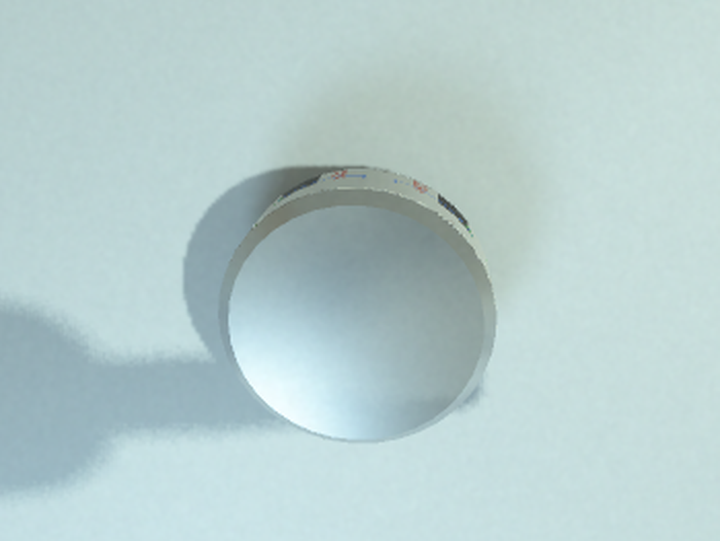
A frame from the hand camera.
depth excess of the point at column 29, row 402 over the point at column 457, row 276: 6.8 cm.
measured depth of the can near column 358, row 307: 23.0 cm.
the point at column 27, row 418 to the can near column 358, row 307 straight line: 14.3 cm.
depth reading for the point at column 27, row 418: 29.4 cm.
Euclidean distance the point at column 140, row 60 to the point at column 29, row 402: 13.1 cm.
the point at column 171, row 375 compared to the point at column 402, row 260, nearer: The point at column 402, row 260.
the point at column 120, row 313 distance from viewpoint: 27.7 cm.
